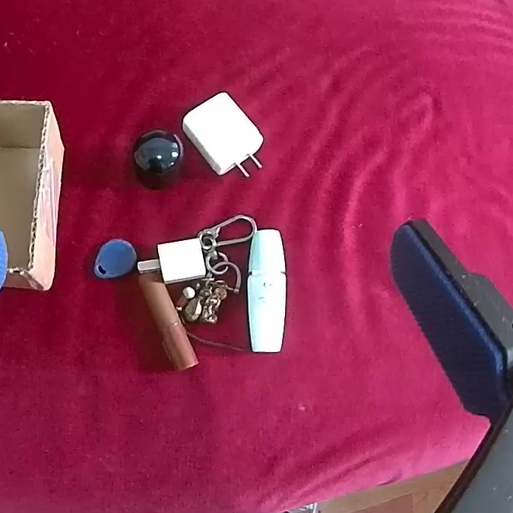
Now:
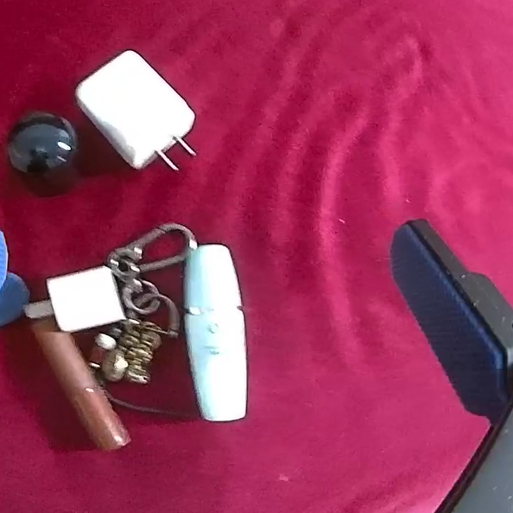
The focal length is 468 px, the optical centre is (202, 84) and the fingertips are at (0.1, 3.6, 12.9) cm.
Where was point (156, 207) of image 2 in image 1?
[232, 202]
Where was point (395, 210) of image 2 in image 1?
[396, 226]
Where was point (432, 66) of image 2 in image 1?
[440, 119]
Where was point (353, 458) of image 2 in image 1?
[353, 400]
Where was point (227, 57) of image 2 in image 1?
[288, 102]
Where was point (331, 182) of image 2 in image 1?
[354, 198]
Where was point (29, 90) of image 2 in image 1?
[144, 113]
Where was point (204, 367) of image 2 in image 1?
[255, 312]
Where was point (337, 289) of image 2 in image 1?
[352, 274]
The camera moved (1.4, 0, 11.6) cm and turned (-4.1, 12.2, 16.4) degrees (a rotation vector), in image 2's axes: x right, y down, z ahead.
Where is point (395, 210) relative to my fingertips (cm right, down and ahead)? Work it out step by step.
Same point in image 1: (396, 226)
Lens distortion: too large to triangulate
Estimated depth ≈ 25.1 cm
Right of the camera ≈ 11.3 cm
Down from the camera ≈ 7.4 cm
Offset = (right, down, depth) − fingertips = (11.3, 7.4, 25.1) − (0.1, 3.6, 12.9) = (11.2, 3.8, 12.2) cm
Between the fingers? no
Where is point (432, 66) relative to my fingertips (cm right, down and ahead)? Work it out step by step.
Same point in image 1: (440, 119)
Lens distortion: too large to triangulate
Estimated depth ≈ 29.9 cm
Right of the camera ≈ 16.0 cm
Down from the camera ≈ -1.2 cm
Offset = (right, down, depth) − fingertips = (16.0, -1.2, 29.9) − (0.1, 3.6, 12.9) = (15.9, -4.8, 17.0) cm
Between the fingers? no
